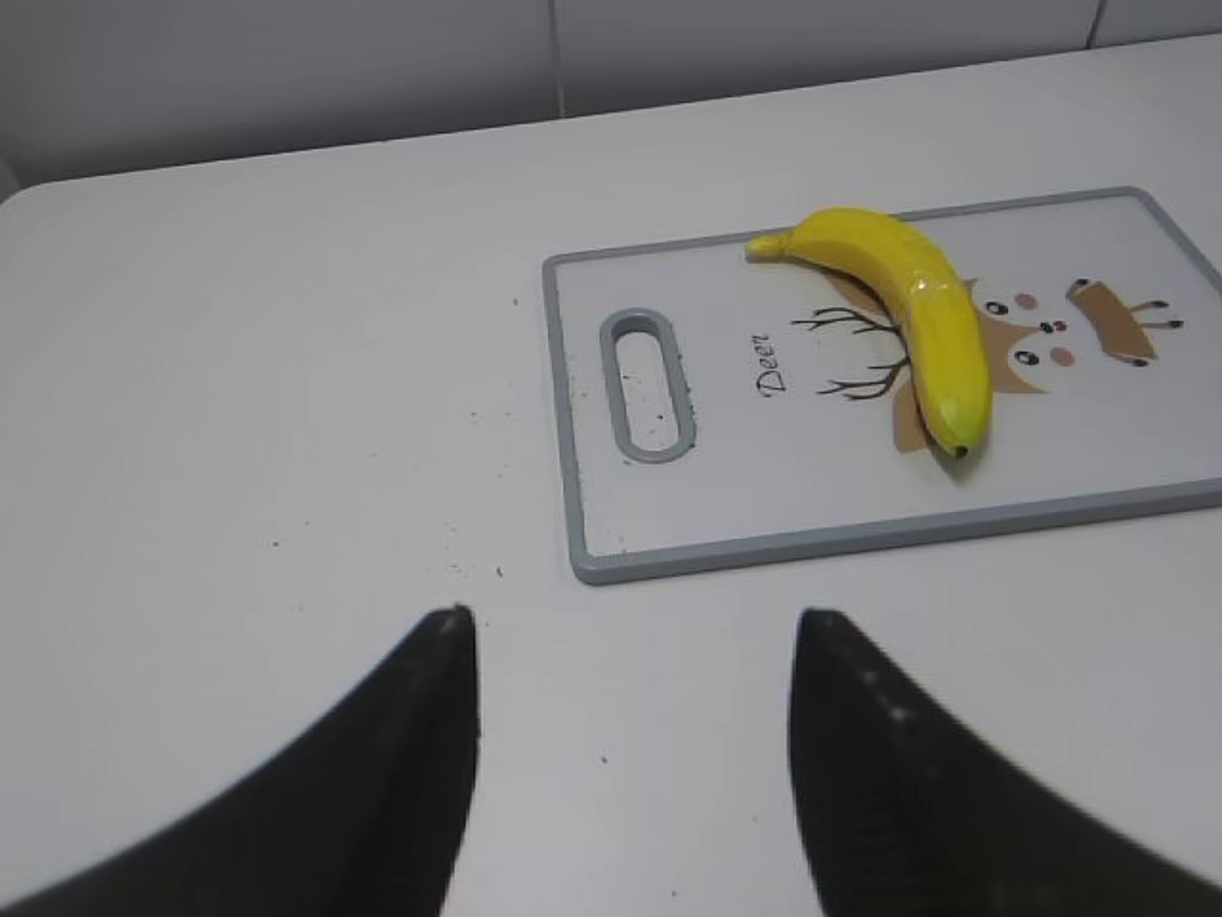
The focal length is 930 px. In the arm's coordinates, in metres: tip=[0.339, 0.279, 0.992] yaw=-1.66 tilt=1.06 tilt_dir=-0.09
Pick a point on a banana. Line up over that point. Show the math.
Banana: pixel (871, 247)
Going straight down, the gripper lands: below the image
Error right in the image ≈ 0.132 m
Error up in the image ≈ 0.351 m
Image right, in the arm's axes = (cos(yaw), sin(yaw)) = (cos(-1.66), sin(-1.66)) = (-0.089, -0.996)
Image up, in the arm's axes = (-sin(yaw), cos(yaw)) = (0.996, -0.089)
Move = error right * image right + error up * image up = 0.132 * (-0.089, -0.996) + 0.351 * (0.996, -0.089) = (0.338, -0.163) m
New position = tip + move = (0.339, 0.279) + (0.338, -0.163) = (0.677, 0.116) m
Length of the move = sqrt(0.338^2 + (-0.163)^2) = 0.375 m
Lined up before the move (within 0.02 m)? 0.375 >= 0.02, so no
